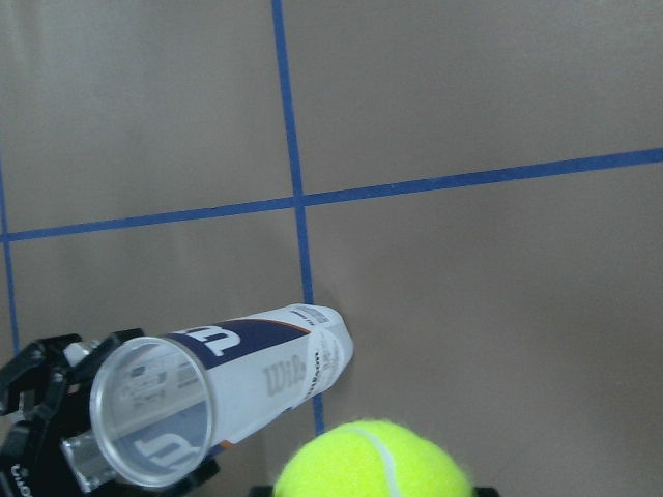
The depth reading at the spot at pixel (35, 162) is 56.8 cm.
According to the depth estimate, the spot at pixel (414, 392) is 40.9 cm from the camera.
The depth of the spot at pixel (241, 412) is 26.4 cm.
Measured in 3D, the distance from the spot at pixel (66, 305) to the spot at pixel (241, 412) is 39.4 cm.
